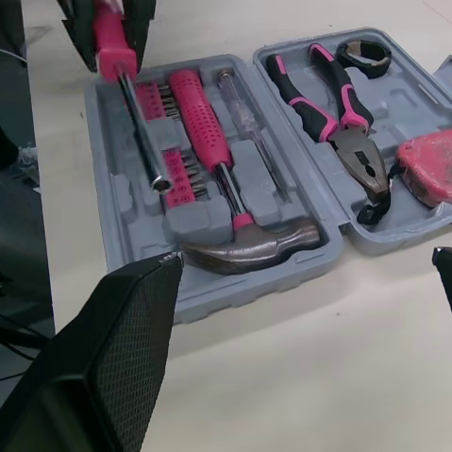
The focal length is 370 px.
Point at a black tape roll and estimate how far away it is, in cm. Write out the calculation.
Pixel: (373, 51)
Opposite edges: (340, 45), (388, 67)
Size in the image = sqrt((388 - 340)^2 + (67 - 45)^2) = 53 px
True size: about 4.6 cm
Distance = focal length * true size / size in the image = 370 * 4.6 / 53 = 32.1 cm
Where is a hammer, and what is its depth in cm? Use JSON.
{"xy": [256, 248], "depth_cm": 19.9}
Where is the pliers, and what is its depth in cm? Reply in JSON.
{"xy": [359, 154], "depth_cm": 24.4}
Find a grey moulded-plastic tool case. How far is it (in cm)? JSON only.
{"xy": [413, 103], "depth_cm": 27.9}
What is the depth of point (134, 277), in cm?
7.5
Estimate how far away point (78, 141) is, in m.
0.267
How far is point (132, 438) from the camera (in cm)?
6.7
